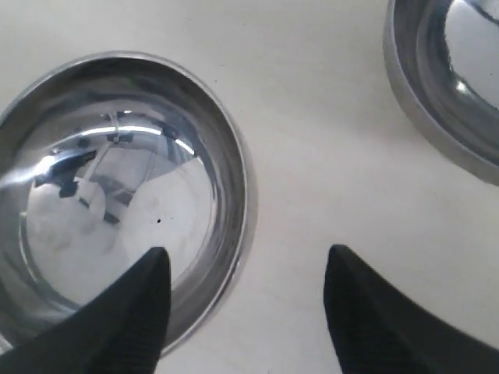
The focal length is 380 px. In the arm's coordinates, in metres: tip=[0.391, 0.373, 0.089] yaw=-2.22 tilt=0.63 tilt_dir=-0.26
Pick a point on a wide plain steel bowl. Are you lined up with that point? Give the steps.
Wide plain steel bowl: at (460, 86)
Spot straight below the gripper: (287, 267)
Error right in the image ≈ 0.091 m
Error up in the image ≈ 0.095 m
Image right, in the arm's axes = (cos(yaw), sin(yaw)) = (cos(-2.22), sin(-2.22)) = (-0.605, -0.797)
Image up, in the arm's axes = (-sin(yaw), cos(yaw)) = (0.797, -0.605)
Move = error right × image right + error up × image up = 0.091 × (-0.605, -0.797) + 0.095 × (0.797, -0.605) = (0.021, -0.130) m
Target = tip + move = (0.391, 0.373) + (0.021, -0.130) = (0.412, 0.243) m
Length of the move = √(0.021² + (-0.130)²) = 0.132 m
Lined up (within 0.02 m)? 0.132 ≥ 0.02, so no
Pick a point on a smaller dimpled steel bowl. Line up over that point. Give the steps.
Smaller dimpled steel bowl: at (117, 195)
Spot straight below the gripper: (287, 267)
Error right in the image ≈ -0.102 m
Error up in the image ≈ 0.039 m
Image right, in the arm's axes = (cos(yaw), sin(yaw)) = (cos(-2.22), sin(-2.22)) = (-0.605, -0.797)
Image up, in the arm's axes = (-sin(yaw), cos(yaw)) = (0.797, -0.605)
Move = error right × image right + error up × image up = -0.102 × (-0.605, -0.797) + 0.039 × (0.797, -0.605) = (0.093, 0.058) m
Target = tip + move = (0.391, 0.373) + (0.093, 0.058) = (0.484, 0.431) m
Length of the move = √(0.093² + 0.058²) = 0.110 m
Lined up already (within 0.02 m)? 0.110 ≥ 0.02, so no
